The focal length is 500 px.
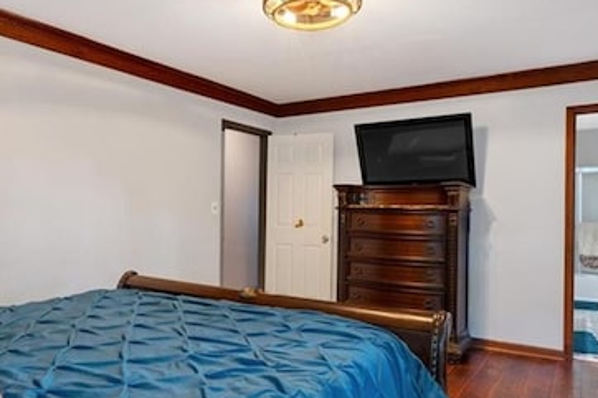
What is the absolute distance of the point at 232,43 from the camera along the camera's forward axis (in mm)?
3492

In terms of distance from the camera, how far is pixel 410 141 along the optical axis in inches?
180

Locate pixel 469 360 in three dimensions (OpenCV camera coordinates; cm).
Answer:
(135, 129, 405)

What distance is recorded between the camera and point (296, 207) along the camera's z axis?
521cm

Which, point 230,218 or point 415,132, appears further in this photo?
point 230,218

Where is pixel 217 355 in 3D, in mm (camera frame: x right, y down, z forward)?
(-263, 500, 1557)

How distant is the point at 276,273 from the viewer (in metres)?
5.27

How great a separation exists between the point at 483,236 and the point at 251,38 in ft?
8.54

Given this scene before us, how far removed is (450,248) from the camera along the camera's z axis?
13.2ft

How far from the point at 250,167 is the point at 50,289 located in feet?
9.72

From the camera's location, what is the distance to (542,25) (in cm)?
320

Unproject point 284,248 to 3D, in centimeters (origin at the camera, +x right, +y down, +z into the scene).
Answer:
(-16, 53, 524)

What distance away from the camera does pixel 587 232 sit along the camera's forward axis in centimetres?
735

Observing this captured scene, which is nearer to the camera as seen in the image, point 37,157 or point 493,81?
point 37,157

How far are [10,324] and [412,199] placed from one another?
3.26m

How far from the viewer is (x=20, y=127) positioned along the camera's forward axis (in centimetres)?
303

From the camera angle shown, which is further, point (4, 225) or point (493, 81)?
point (493, 81)

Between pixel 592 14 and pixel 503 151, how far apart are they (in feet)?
4.91

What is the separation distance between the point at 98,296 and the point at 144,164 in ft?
5.40

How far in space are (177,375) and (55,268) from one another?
2.26 m

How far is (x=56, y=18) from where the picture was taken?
3.00 metres

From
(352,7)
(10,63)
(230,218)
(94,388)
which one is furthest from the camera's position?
(230,218)

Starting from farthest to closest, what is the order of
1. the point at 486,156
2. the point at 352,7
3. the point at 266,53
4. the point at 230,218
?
the point at 230,218
the point at 486,156
the point at 266,53
the point at 352,7
